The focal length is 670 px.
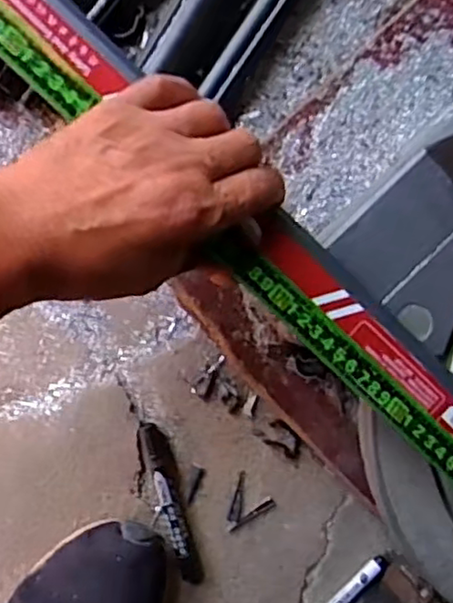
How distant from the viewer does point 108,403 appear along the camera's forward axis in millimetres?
524

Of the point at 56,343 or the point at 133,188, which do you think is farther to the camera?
the point at 56,343

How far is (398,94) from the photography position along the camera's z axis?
49.7 cm

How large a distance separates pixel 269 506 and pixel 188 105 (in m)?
0.327

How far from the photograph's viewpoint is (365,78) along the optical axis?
495 millimetres

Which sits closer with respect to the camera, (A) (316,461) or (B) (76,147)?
(B) (76,147)

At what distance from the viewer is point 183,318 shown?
0.526 metres

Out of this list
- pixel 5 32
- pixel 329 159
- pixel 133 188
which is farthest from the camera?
pixel 329 159

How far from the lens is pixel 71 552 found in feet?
1.660

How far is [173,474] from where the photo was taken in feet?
1.733

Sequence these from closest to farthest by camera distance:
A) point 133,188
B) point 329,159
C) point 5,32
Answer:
point 133,188
point 5,32
point 329,159

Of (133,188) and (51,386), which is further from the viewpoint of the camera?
(51,386)

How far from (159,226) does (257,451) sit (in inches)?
10.20

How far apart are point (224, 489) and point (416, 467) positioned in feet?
0.528

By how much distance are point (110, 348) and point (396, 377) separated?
233 mm

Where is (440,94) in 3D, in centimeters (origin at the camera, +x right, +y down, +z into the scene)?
(16.1, -15.5, 49.7)

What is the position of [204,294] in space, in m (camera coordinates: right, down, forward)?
(-0.015, -0.004, 0.492)

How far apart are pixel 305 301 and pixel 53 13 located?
0.209 meters

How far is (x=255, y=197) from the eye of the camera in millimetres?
358

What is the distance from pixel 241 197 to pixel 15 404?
276 mm

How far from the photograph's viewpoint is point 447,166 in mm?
420

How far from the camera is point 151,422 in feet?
1.738

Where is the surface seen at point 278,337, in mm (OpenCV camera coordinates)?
(39, 27, 497)
